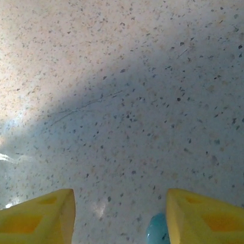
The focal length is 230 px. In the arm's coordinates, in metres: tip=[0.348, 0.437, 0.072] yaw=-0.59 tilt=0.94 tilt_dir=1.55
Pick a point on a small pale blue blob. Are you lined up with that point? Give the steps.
Small pale blue blob: at (157, 234)
Going straight down, the gripper lands at: (178, 194)
Gap right in the image ~ -0.015 m
Gap up in the image ~ -0.023 m
Image right, in the arm's axes = (cos(yaw), sin(yaw)) = (cos(-0.59), sin(-0.59)) = (0.831, -0.556)
Image up, in the arm's axes = (-sin(yaw), cos(yaw)) = (0.556, 0.831)
Move = gap right * image right + gap up * image up = -0.015 * (0.831, -0.556) + (-0.023) * (0.556, 0.831) = (-0.025, -0.011) m
Target = tip + move = (0.348, 0.437) + (-0.025, -0.011) = (0.323, 0.426) m
Distance to move = sqrt((-0.025)**2 + (-0.011)**2) = 0.027 m
Lined up (within 0.02 m)? 0.027 >= 0.02, so no
